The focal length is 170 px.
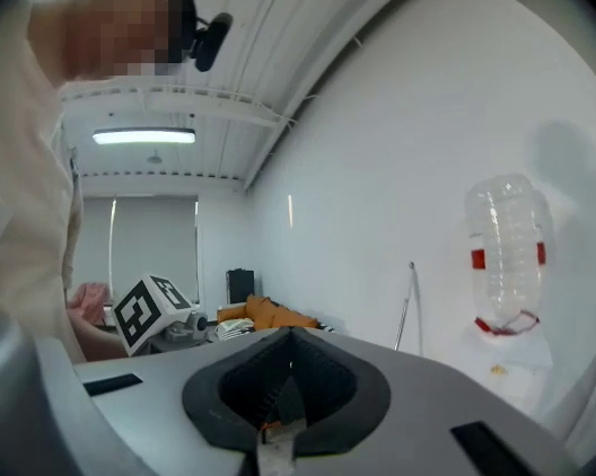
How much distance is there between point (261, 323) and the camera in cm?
157.6

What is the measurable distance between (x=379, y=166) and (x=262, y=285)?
2491 millimetres

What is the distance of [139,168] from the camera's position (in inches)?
90.68

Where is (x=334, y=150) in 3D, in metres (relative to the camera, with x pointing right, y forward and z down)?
(0.290, 1.252, -0.686)

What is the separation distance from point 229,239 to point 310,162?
2275 millimetres

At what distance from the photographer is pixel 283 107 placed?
162.3cm

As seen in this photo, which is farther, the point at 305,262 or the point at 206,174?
the point at 206,174

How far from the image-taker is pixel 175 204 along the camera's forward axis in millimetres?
2967

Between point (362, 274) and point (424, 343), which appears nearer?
point (424, 343)

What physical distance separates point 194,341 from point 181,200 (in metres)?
3.760

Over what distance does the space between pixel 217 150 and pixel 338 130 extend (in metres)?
2.034

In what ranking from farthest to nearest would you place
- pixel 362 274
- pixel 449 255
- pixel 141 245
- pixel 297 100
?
pixel 141 245, pixel 297 100, pixel 362 274, pixel 449 255

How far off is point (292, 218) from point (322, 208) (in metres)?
0.513

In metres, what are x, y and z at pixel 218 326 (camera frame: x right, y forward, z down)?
(-1.008, 1.895, 1.128)

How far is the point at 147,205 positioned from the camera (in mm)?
2713

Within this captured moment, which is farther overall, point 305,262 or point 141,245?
point 141,245

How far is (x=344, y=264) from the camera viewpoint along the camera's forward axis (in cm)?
116.4

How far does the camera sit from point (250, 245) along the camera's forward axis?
326.5 centimetres

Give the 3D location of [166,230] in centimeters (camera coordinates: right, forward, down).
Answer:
(-256.6, 283.4, -16.0)

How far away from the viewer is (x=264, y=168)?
8.796ft

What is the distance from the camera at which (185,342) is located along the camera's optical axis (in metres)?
0.144

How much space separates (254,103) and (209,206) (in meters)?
2.136

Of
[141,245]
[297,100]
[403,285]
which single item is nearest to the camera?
[403,285]
